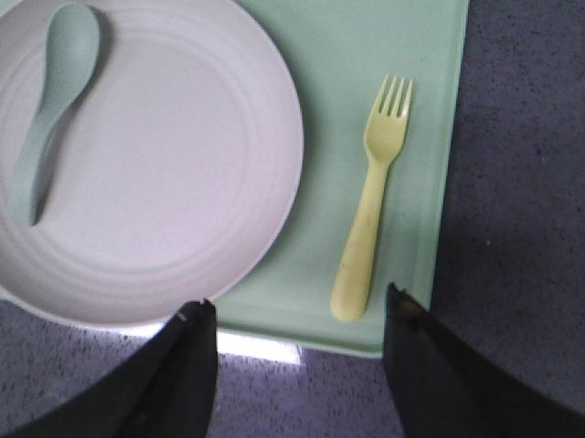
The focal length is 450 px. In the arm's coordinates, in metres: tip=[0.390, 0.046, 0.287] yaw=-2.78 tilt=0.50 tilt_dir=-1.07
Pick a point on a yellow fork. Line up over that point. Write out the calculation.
Yellow fork: at (385, 132)
Where the gripper would land: (320, 295)
Gap right in the image ≈ 0.046 m
Gap up in the image ≈ 0.104 m
Image right, in the arm's axes = (cos(yaw), sin(yaw)) = (cos(-2.78), sin(-2.78)) = (-0.935, -0.354)
Image up, in the arm's axes = (-sin(yaw), cos(yaw)) = (0.354, -0.935)
Move = gap right × image right + gap up × image up = 0.046 × (-0.935, -0.354) + 0.104 × (0.354, -0.935) = (-0.006, -0.114) m
Goal = tip + move = (0.390, 0.046) + (-0.006, -0.114) = (0.384, -0.068) m
Distance to move = √((-0.006)² + (-0.114)²) = 0.114 m
Lined up before the move (within 0.02 m)? 0.114 ≥ 0.02, so no
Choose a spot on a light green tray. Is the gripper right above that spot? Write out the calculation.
Light green tray: at (338, 46)
Where the gripper would land: (320, 295)
Gap right in the image ≈ 0.017 m
Gap up in the image ≈ 0.167 m
Image right, in the arm's axes = (cos(yaw), sin(yaw)) = (cos(-2.78), sin(-2.78)) = (-0.935, -0.354)
Image up, in the arm's axes = (-sin(yaw), cos(yaw)) = (0.354, -0.935)
Move = gap right × image right + gap up × image up = 0.017 × (-0.935, -0.354) + 0.167 × (0.354, -0.935) = (0.043, -0.162) m
Goal = tip + move = (0.390, 0.046) + (0.043, -0.162) = (0.433, -0.116) m
Distance to move = √(0.043² + (-0.162)²) = 0.168 m
Lined up (within 0.02 m)? 0.168 ≥ 0.02, so no
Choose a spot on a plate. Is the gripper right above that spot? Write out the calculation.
Plate: at (175, 159)
Where the gripper would land: (320, 295)
Gap right in the image ≈ -0.095 m
Gap up in the image ≈ 0.091 m
Image right, in the arm's axes = (cos(yaw), sin(yaw)) = (cos(-2.78), sin(-2.78)) = (-0.935, -0.354)
Image up, in the arm's axes = (-sin(yaw), cos(yaw)) = (0.354, -0.935)
Move = gap right × image right + gap up × image up = -0.095 × (-0.935, -0.354) + 0.091 × (0.354, -0.935) = (0.121, -0.051) m
Goal = tip + move = (0.390, 0.046) + (0.121, -0.051) = (0.511, -0.005) m
Distance to move = √(0.121² + (-0.051)²) = 0.131 m
Lined up (within 0.02 m)? 0.131 ≥ 0.02, so no
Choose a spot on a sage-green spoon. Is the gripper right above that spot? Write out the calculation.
Sage-green spoon: at (74, 27)
Where the gripper would land: (320, 295)
Gap right in the image ≈ -0.165 m
Gap up in the image ≈ 0.186 m
Image right, in the arm's axes = (cos(yaw), sin(yaw)) = (cos(-2.78), sin(-2.78)) = (-0.935, -0.354)
Image up, in the arm's axes = (-sin(yaw), cos(yaw)) = (0.354, -0.935)
Move = gap right × image right + gap up × image up = -0.165 × (-0.935, -0.354) + 0.186 × (0.354, -0.935) = (0.220, -0.116) m
Goal = tip + move = (0.390, 0.046) + (0.220, -0.116) = (0.610, -0.070) m
Distance to move = √(0.220² + (-0.116)²) = 0.249 m
Lined up (within 0.02 m)? 0.249 ≥ 0.02, so no
